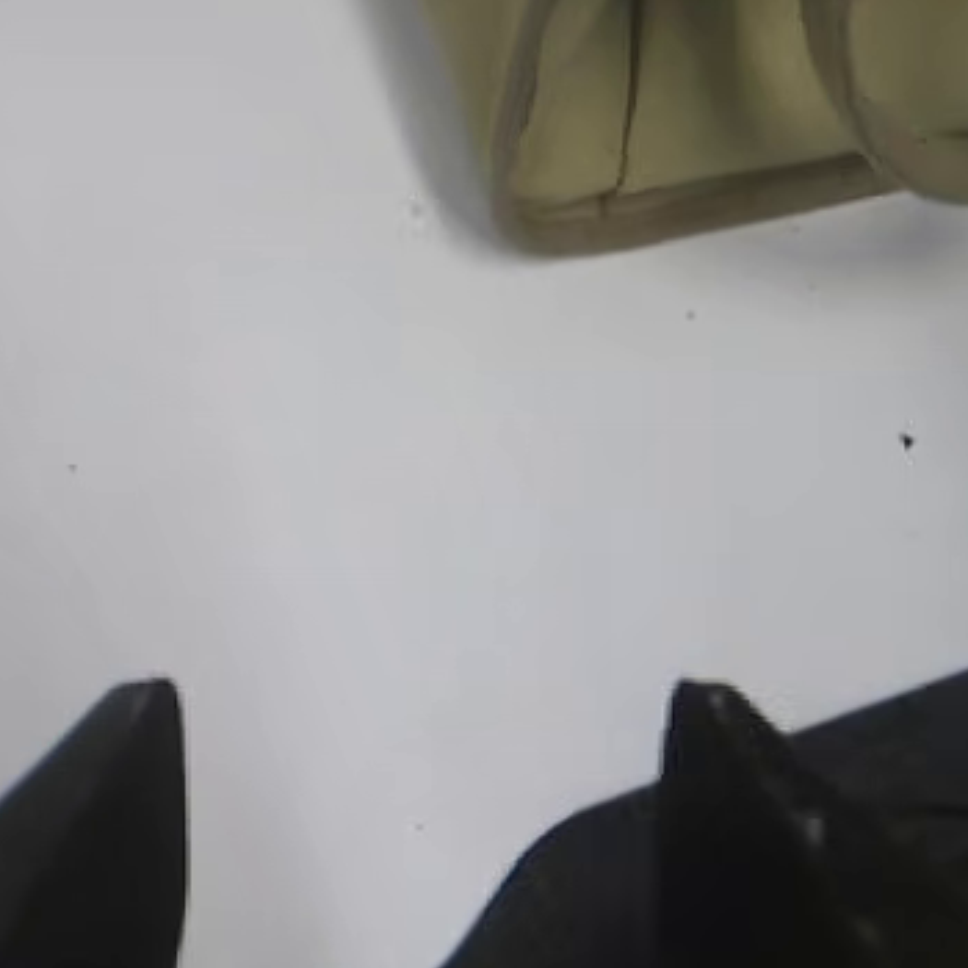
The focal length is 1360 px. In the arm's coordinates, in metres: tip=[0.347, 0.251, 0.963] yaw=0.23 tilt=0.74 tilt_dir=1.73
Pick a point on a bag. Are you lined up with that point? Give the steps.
Bag: pixel (717, 15)
Spot straight below the gripper: (352, 900)
Offset right in the picture ~ 0.093 m
Offset up in the picture ~ 0.222 m
Picture right, in the arm's axes = (cos(yaw), sin(yaw)) = (cos(0.23), sin(0.23)) = (0.974, 0.228)
Picture up, in the arm's axes = (-sin(yaw), cos(yaw)) = (-0.228, 0.974)
Move = offset right * picture right + offset up * picture up = 0.093 * (0.974, 0.228) + 0.222 * (-0.228, 0.974) = (0.040, 0.237) m
New position = tip + move = (0.347, 0.251) + (0.040, 0.237) = (0.387, 0.488) m
Length of the move = sqrt(0.040**2 + 0.237**2) = 0.240 m
Lined up (within 0.02 m)? 0.240 >= 0.02, so no
